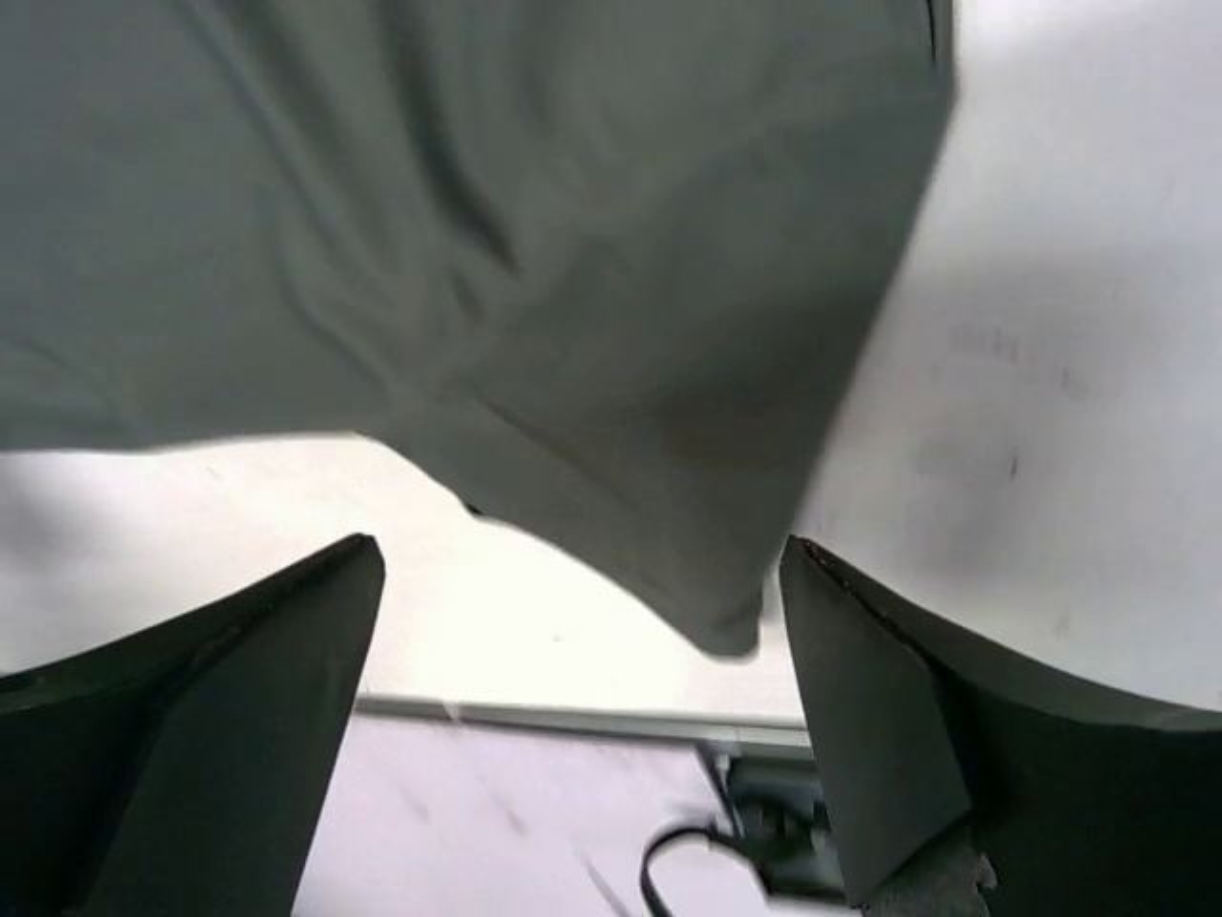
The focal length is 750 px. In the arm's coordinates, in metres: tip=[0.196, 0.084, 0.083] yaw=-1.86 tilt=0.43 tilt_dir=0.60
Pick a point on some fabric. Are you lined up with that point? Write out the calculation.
Fabric: at (569, 249)
Going straight down, the gripper lands at: (680, 380)
Offset right in the image ≈ -0.032 m
Offset up in the image ≈ 0.033 m
Image right, in the arm's axes = (cos(yaw), sin(yaw)) = (cos(-1.86), sin(-1.86)) = (-0.285, -0.958)
Image up, in the arm's axes = (-sin(yaw), cos(yaw)) = (0.958, -0.285)
Move = offset right × image right + offset up × image up = -0.032 × (-0.285, -0.958) + 0.033 × (0.958, -0.285) = (0.041, 0.021) m
New position = tip + move = (0.196, 0.084) + (0.041, 0.021) = (0.237, 0.105) m
Distance to move = √(0.041² + 0.021²) = 0.046 m
Lined up (within 0.02 m)? 0.046 ≥ 0.02, so no
